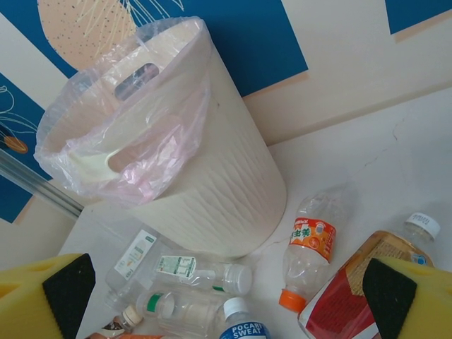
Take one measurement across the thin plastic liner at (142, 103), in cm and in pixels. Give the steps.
Real span ≈ 22.3 cm
Opposite edges: (72, 190), (205, 26)
Apparent span = √((205 - 72)² + (190 - 26)²) = 211 px
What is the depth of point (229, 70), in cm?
48.7
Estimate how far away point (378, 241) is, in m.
0.294
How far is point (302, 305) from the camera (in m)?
0.326
